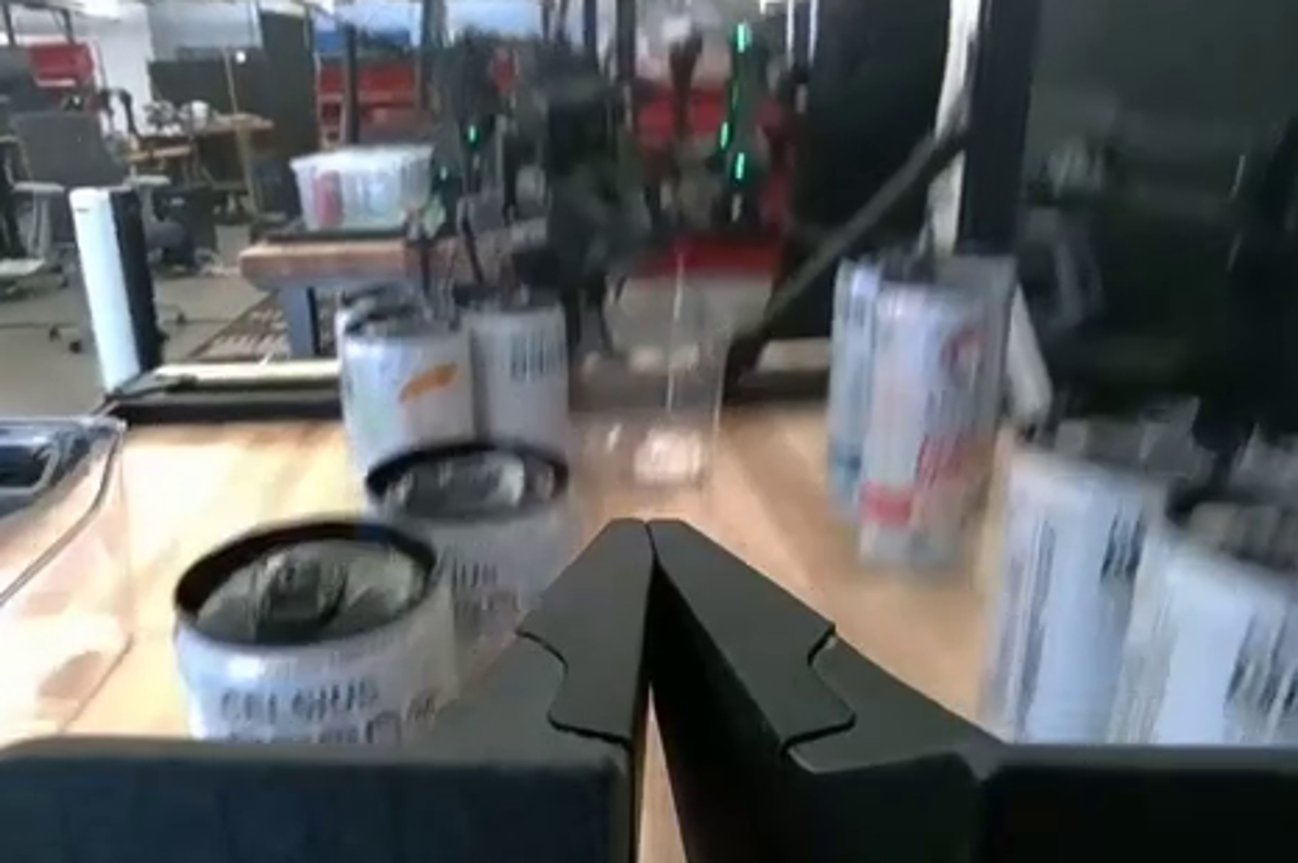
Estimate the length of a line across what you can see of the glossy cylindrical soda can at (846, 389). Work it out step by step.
Real size: about 14.9 cm
Edges: (835, 506), (859, 262)
Size in the image = sqrt((859 - 835)^2 + (506 - 262)^2) = 245 px
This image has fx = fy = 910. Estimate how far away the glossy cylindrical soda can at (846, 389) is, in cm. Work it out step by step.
Depth = focal length * real size / size in the image = 910 * 14.9 / 245 = 55.3 cm
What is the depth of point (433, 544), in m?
0.205
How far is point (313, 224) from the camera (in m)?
1.922
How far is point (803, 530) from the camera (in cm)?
52.0
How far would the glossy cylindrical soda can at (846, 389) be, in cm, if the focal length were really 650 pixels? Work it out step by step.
Depth = focal length * real size / size in the image = 650 * 14.9 / 245 = 39.5 cm
